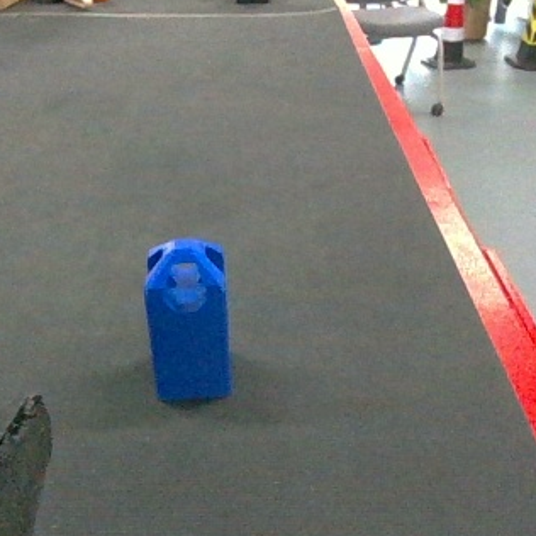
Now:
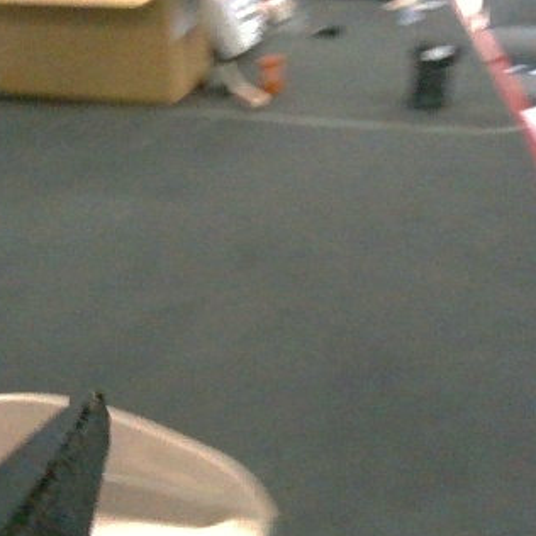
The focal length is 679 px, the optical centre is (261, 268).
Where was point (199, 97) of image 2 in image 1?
[29, 4]
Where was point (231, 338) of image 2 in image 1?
[29, 151]
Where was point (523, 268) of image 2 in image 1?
[315, 93]
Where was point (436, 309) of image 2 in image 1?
[230, 122]
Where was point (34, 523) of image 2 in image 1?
on the gripper
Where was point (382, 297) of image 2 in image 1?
[181, 118]
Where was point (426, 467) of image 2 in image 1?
[199, 213]
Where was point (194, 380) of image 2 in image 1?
out of view
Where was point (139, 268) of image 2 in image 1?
out of view
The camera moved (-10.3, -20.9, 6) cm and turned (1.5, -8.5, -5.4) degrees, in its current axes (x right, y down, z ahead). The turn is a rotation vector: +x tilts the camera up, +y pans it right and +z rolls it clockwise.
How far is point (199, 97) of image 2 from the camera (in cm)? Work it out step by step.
Same point in image 1: (29, 4)
Lens distortion: small
Without the rotation = (29, 4) rotated by (-1.5, 8.5, 5.4) degrees = (162, 18)
Parallax in y = 18 - 97 = -79 px
Pixels from centre = 18 - 268 = -250 px
Depth = (focal length * move down - pixels from centre * move ahead) / parallax = (679 * (-20.9) - (-250) * 6) / (-79) = (-14191.1 - (-1500)) / (-79) = -12691.1 / (-79) = 160.6 cm
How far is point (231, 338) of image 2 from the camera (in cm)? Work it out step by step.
Same point in image 1: (29, 151)
Lens distortion: small
Without the rotation = (29, 151) rotated by (-1.5, 8.5, 5.4) degrees = (148, 157)
Parallax in y = 157 - 338 = -181 px
Pixels from centre = 157 - 268 = -111 px
Depth = (focal length * move down - pixels from centre * move ahead) / parallax = (679 * (-20.9) - (-111) * 6) / (-181) = (-14191.1 - (-666)) / (-181) = -13525.1 / (-181) = 74.7 cm
